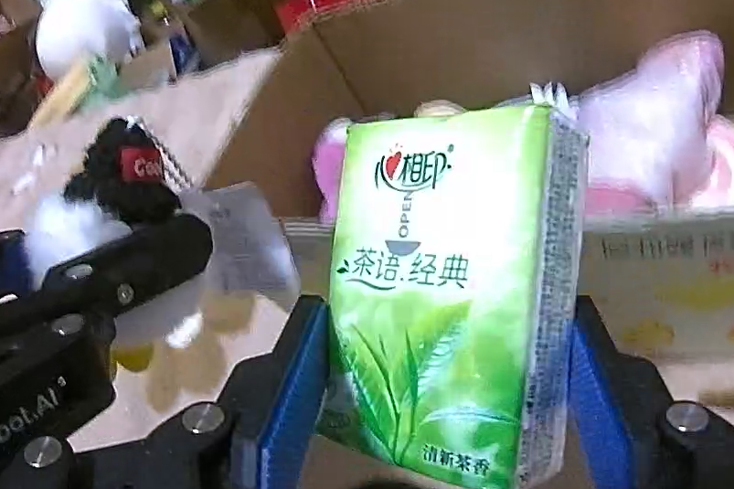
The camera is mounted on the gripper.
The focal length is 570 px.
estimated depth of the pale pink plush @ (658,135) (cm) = 19.8
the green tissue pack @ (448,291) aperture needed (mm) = 49
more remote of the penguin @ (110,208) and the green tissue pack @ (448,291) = penguin
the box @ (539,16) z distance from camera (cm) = 27.2
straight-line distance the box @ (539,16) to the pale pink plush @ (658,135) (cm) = 10.2
